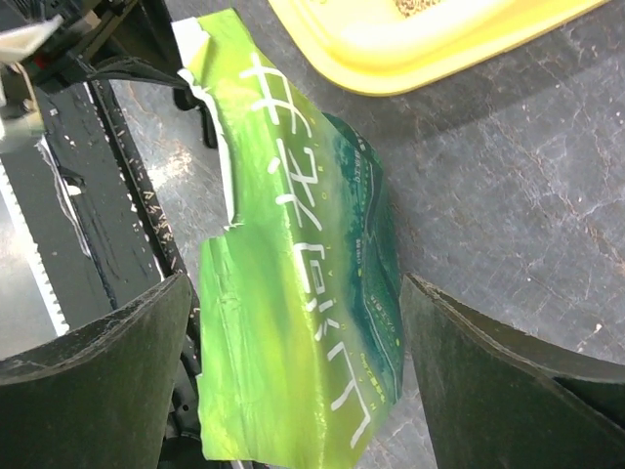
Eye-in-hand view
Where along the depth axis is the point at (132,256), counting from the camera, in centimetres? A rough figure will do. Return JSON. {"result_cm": 41}
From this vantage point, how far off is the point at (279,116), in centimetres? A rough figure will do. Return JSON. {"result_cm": 20}
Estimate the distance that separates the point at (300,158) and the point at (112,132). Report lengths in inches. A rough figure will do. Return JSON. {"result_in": 11}
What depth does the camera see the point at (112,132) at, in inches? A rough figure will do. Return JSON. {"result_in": 16}
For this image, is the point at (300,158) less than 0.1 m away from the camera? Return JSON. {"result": false}
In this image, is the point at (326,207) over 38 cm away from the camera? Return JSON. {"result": false}
